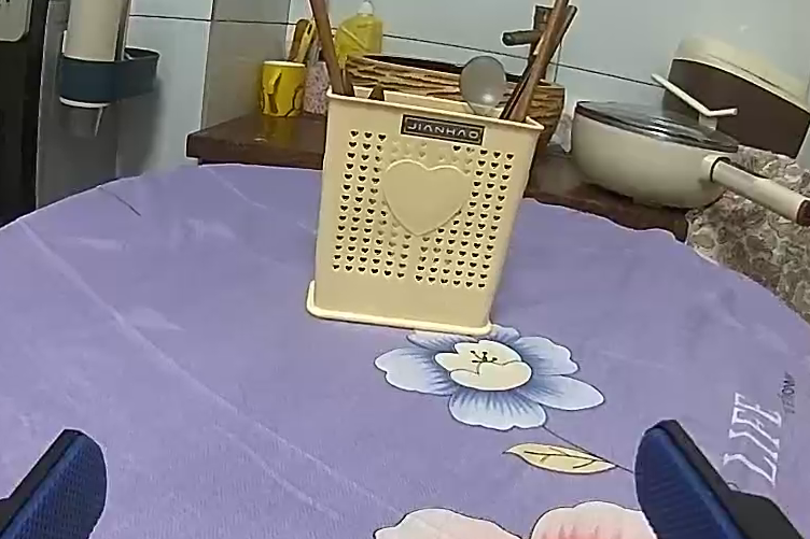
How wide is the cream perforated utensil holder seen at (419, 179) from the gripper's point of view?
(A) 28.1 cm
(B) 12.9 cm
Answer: B
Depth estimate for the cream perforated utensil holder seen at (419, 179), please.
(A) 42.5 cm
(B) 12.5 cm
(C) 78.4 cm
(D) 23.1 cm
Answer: A
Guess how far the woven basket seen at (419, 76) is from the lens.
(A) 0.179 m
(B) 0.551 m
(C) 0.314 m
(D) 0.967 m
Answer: D
